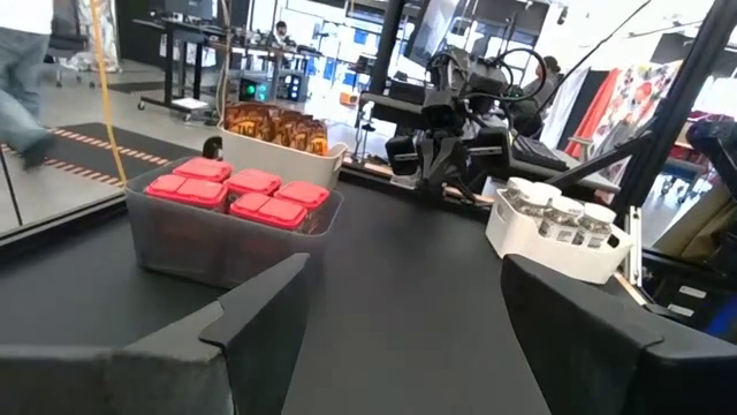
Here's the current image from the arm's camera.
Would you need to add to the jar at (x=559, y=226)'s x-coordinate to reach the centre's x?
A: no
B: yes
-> A
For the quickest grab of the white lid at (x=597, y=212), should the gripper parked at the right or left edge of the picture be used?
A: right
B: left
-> A
